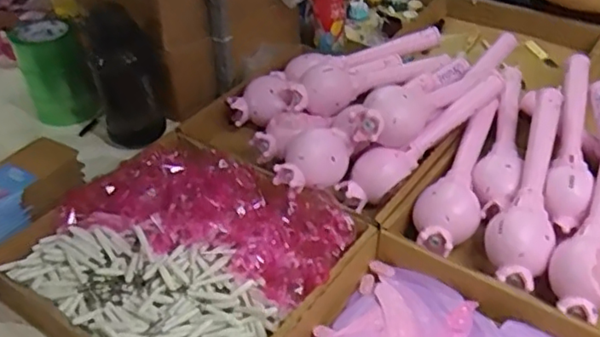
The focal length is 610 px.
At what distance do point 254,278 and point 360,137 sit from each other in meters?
0.244

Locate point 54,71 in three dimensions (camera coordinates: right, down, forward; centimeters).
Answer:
(-42.4, -16.8, 104.7)

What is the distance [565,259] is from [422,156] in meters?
0.253

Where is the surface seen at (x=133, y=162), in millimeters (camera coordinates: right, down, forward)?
(-237, -8, 862)

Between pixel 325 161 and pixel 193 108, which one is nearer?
pixel 325 161

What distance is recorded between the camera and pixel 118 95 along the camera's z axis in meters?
0.983

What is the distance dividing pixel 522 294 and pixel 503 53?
0.488 metres

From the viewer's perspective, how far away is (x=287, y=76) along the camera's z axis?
3.527 ft

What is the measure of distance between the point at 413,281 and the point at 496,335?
120mm

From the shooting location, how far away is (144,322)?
0.722m

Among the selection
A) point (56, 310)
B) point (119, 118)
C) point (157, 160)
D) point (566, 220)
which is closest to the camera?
point (56, 310)

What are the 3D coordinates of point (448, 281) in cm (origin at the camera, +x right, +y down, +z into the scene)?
(18.8, 14.3, 76.7)

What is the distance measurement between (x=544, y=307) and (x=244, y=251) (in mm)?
379

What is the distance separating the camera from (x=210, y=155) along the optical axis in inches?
33.96

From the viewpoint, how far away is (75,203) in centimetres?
82.6

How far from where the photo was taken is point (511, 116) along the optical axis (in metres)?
0.951

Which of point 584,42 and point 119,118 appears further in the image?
point 584,42

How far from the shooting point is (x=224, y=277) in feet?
2.553

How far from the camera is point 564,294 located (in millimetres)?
718

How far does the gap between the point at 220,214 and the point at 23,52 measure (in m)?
0.471

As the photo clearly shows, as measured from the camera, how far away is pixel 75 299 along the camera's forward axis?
74.4cm

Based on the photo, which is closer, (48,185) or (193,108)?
(48,185)

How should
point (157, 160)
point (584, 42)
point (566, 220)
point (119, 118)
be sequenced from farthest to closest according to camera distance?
1. point (584, 42)
2. point (119, 118)
3. point (157, 160)
4. point (566, 220)
